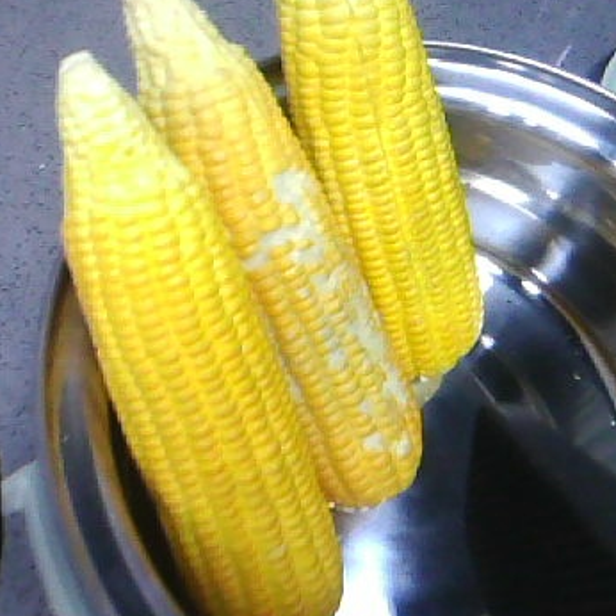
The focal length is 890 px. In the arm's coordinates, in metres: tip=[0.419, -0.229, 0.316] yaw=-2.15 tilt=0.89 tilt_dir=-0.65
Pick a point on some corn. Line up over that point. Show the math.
Corn: pixel (184, 342)
Where the gripper would land: (180, 596)
Error right in the image ~ -0.003 m
Error up in the image ~ 0.057 m
Image right, in the arm's axes = (cos(yaw), sin(yaw)) = (cos(-2.15), sin(-2.15)) = (-0.547, -0.837)
Image up, in the arm's axes = (-sin(yaw), cos(yaw)) = (0.837, -0.547)
Move = error right * image right + error up * image up = -0.003 * (-0.547, -0.837) + 0.057 * (0.837, -0.547) = (0.049, -0.029) m
New position = tip + move = (0.419, -0.229) + (0.049, -0.029) = (0.468, -0.258) m
Length of the move = sqrt(0.049**2 + (-0.029)**2) = 0.057 m
Lined up before the move (within 0.02 m)? 0.057 >= 0.02, so no
